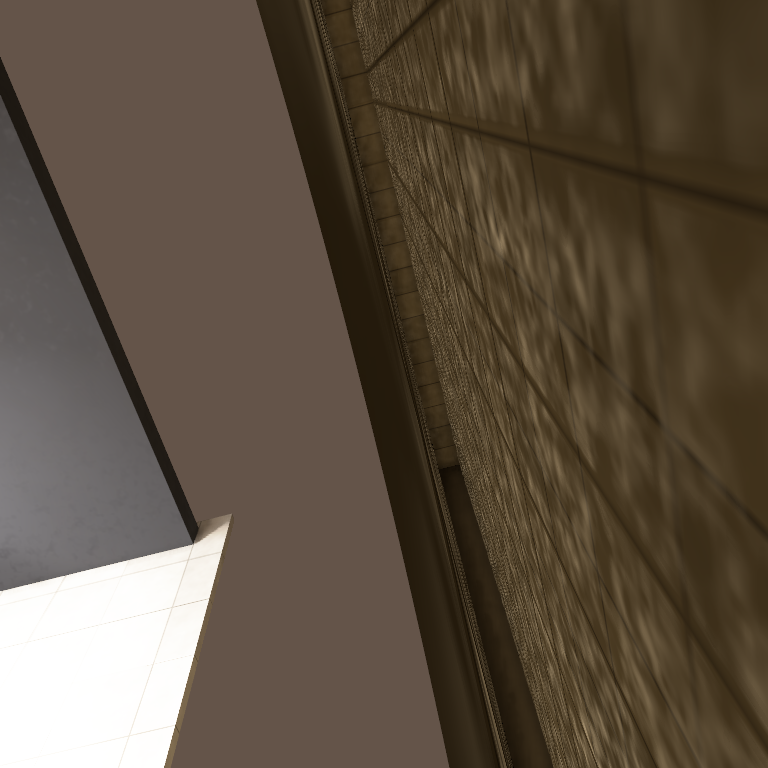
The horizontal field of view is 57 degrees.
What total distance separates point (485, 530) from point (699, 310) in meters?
2.771

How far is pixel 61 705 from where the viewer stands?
3.200 metres

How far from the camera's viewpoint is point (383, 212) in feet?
12.021

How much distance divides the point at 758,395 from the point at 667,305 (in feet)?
0.270

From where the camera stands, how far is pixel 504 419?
119.3cm

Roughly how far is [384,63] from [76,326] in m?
2.388

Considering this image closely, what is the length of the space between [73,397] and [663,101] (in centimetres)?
392.7

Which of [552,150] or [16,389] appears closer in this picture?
[552,150]

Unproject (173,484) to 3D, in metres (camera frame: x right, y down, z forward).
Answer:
(-1.228, 0.586, 4.101)

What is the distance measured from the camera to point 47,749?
2.976 meters

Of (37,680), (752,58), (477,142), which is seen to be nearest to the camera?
(752,58)

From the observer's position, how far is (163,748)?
282.6cm

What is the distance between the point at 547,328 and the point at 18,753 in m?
3.328

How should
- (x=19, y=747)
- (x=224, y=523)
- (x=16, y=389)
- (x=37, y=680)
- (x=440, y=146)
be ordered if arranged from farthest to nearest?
(x=224, y=523) → (x=16, y=389) → (x=37, y=680) → (x=19, y=747) → (x=440, y=146)

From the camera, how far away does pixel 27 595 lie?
13.514 feet

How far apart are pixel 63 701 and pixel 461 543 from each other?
1.998m

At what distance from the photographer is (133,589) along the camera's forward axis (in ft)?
12.810

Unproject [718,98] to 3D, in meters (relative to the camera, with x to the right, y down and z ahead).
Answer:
(0.119, -0.102, 0.250)

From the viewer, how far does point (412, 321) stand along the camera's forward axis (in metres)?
3.898

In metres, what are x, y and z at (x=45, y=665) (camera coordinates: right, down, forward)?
(-1.680, 1.397, 3.489)

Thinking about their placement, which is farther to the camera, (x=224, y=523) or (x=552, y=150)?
(x=224, y=523)

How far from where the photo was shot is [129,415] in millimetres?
3841
